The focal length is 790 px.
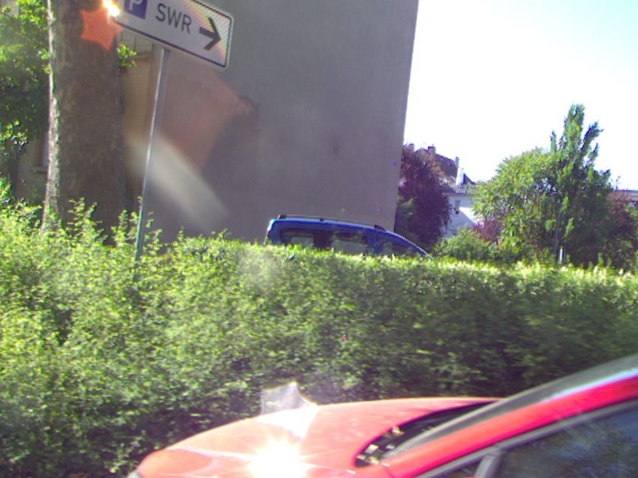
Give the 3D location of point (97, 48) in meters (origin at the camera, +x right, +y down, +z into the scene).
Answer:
(-1.93, -1.61, 7.07)

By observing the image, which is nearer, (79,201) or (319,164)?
(79,201)

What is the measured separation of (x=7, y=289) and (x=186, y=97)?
47.1 feet

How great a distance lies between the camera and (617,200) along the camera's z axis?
156 ft

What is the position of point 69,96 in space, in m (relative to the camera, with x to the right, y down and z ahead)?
(-2.17, -1.19, 7.04)

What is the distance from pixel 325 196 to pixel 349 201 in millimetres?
1441

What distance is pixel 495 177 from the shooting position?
42427 mm

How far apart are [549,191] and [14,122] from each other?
30.3 metres

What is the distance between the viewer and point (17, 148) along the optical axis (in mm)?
18917

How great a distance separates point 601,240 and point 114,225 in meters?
35.4

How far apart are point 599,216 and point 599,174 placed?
7.99ft

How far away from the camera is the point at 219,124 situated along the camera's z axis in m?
20.4

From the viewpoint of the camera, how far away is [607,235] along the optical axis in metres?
41.9

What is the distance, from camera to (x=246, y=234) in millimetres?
21656

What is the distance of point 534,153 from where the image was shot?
44040mm

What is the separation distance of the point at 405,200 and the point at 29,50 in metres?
36.6

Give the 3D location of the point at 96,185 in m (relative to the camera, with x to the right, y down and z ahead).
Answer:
(-1.97, -0.45, 7.12)

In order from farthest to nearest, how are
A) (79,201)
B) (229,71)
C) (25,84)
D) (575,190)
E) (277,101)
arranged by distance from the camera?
(575,190)
(277,101)
(25,84)
(79,201)
(229,71)

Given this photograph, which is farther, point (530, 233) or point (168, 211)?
point (530, 233)

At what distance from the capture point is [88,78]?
7.05m

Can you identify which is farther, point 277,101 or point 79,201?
point 277,101

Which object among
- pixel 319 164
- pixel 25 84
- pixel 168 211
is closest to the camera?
pixel 25 84

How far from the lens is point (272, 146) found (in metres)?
22.3
